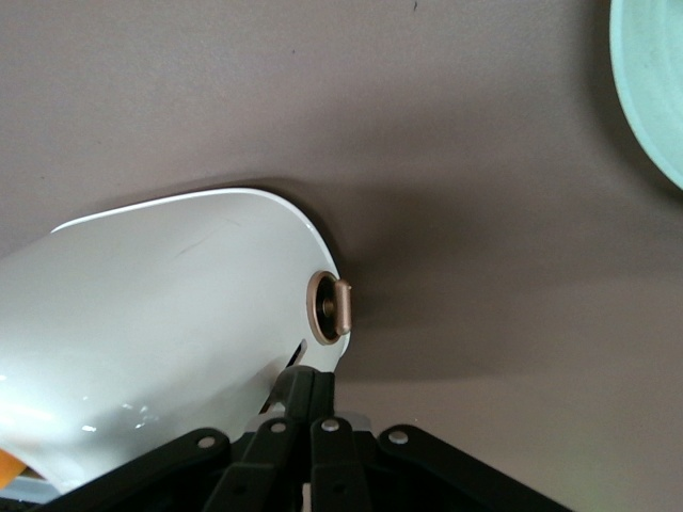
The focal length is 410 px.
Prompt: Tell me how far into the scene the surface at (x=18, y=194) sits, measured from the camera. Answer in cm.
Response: ~30.4 cm.

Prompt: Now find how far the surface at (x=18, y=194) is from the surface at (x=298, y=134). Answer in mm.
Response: ~234 mm.

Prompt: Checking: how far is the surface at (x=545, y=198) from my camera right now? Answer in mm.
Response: ~204 mm.

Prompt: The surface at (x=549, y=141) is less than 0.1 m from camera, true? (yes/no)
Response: No.

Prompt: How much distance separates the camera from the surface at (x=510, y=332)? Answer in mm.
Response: ~246 mm.

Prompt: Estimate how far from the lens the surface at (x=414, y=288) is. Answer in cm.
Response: ~25.0 cm.

